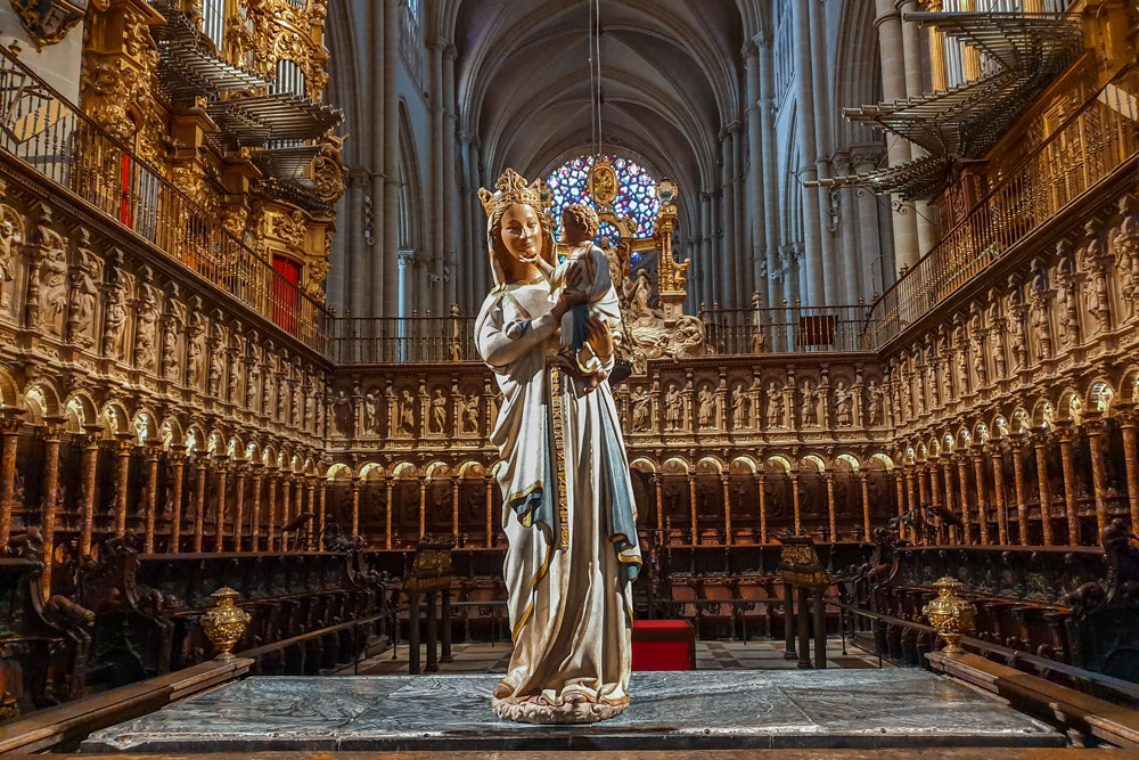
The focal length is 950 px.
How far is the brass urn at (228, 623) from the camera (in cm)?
488.3
